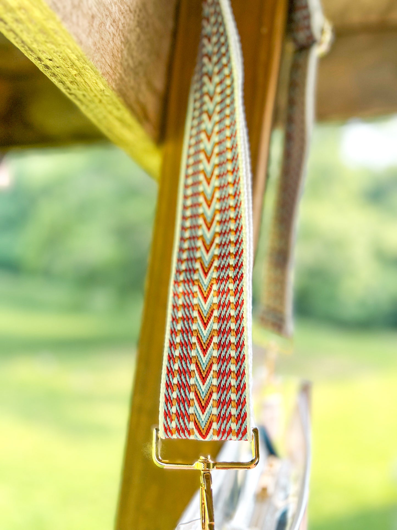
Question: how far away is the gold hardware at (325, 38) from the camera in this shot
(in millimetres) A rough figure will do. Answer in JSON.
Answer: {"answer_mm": 440}

